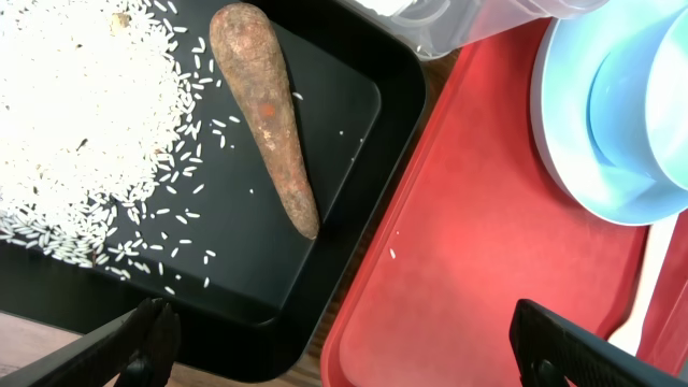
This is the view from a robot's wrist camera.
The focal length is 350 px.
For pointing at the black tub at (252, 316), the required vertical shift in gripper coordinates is down.
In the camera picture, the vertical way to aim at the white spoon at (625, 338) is down.
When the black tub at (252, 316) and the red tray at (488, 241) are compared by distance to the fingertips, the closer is the black tub.
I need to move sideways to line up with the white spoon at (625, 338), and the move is 224 millimeters to the right.
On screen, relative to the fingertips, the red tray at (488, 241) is higher.
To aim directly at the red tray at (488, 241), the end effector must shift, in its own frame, down.
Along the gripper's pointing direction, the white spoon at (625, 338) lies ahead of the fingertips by 126 millimeters.
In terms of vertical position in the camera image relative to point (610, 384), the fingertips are further up.
